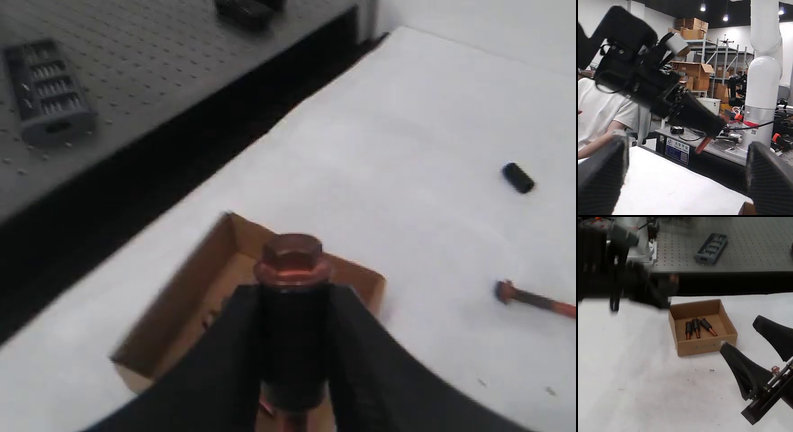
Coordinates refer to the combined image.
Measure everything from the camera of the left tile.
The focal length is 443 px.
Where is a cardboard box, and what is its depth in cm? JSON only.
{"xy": [184, 311], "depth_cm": 36.9}
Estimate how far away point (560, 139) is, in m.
0.56
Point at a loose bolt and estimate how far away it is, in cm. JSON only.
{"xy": [533, 299], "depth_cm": 38.8}
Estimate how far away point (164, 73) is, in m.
0.55
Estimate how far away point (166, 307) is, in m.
0.34
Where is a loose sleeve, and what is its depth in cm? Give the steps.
Location: (518, 176)
Edges: (505, 165), (530, 192)
Size in the image = √((530 − 505)² + (192 − 165)²) = 37 px
True size ≈ 4.0 cm
Depth = focal length × true size ÷ size in the image = 443 × 4.0 ÷ 37 = 47.9 cm
